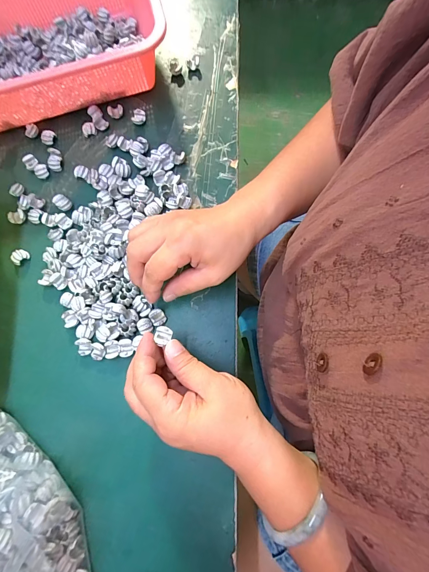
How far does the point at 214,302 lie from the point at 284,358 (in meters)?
0.087

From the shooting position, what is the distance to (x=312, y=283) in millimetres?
214

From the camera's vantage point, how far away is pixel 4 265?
0.323 meters

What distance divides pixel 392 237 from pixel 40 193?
359 mm

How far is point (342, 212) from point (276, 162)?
4.62 inches

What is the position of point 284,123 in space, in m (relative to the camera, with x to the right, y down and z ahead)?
(0.291, -0.674, 1.225)

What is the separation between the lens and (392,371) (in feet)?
0.487

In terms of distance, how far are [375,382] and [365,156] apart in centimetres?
14.3

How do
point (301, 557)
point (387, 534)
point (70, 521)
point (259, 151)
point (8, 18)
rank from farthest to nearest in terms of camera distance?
point (259, 151) > point (8, 18) > point (70, 521) > point (301, 557) > point (387, 534)

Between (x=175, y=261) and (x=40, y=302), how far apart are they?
0.571 feet

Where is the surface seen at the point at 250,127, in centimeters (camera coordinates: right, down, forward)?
(15.2, -65.9, 123.1)

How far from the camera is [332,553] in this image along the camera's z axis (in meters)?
0.201

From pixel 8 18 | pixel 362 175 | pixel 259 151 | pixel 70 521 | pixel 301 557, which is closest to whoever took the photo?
pixel 362 175

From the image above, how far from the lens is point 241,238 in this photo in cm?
24.9

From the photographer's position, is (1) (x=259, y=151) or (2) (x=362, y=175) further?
(1) (x=259, y=151)

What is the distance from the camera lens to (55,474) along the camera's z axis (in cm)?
26.7

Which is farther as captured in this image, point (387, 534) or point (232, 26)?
point (232, 26)

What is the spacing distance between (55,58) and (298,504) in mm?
532

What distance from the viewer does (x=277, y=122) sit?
1227 mm

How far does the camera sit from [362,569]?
0.584 feet

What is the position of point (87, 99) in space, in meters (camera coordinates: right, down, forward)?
(-0.149, -0.218, 0.345)

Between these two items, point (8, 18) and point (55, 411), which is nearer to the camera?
point (55, 411)

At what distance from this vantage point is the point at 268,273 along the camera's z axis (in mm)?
441
